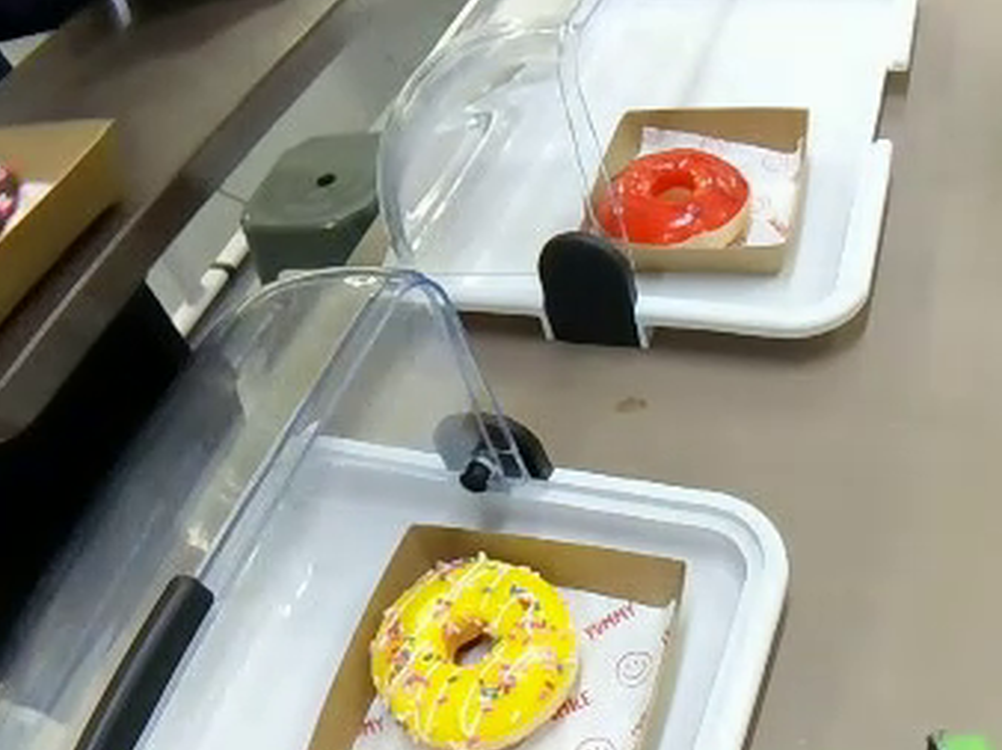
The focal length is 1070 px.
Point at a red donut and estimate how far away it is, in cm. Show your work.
Location: (674, 200)
Edges: (612, 197), (748, 197)
Apparent size = 748 - 612 = 136 px
Physical size: about 8.4 cm
Depth = focal length * physical size / apparent size = 1070 * 8.4 / 136 = 66.1 cm
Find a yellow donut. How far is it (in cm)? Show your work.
Location: (481, 704)
Edges: (404, 727), (547, 585)
Apparent size = sqrt((547 - 404)^2 + (727 - 585)^2) = 202 px
Physical size: about 9.0 cm
Depth = focal length * physical size / apparent size = 1070 * 9.0 / 202 = 47.7 cm
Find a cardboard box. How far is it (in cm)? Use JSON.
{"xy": [66, 158], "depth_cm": 41.2}
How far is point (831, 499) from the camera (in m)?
0.528
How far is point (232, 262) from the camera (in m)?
2.029
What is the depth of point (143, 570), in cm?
52.2
